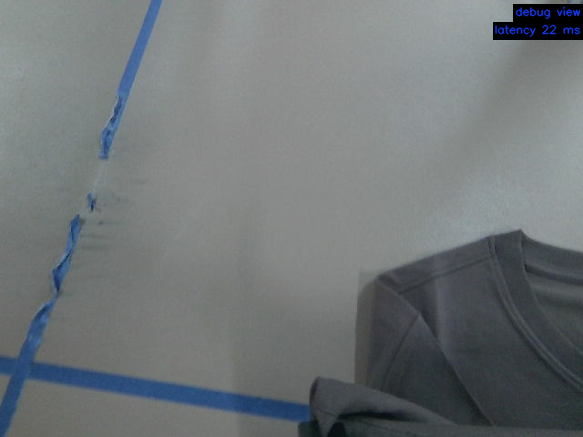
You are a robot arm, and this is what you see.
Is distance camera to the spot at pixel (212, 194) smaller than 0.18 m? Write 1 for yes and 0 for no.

0

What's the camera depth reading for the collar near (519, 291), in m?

about 0.288 m

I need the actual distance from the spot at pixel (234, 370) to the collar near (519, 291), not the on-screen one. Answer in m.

about 0.197 m

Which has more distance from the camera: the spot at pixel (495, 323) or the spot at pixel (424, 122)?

the spot at pixel (424, 122)

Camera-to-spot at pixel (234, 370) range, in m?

about 0.259 m

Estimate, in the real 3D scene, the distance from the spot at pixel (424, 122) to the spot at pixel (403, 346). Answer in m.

about 0.177 m

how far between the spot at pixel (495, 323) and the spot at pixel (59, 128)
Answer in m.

about 0.339 m

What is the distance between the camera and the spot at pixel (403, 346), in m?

about 0.270 m

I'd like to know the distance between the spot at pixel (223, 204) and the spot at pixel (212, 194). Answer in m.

about 0.011 m

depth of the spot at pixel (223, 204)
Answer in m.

about 0.301 m

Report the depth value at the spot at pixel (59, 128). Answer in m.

about 0.316 m

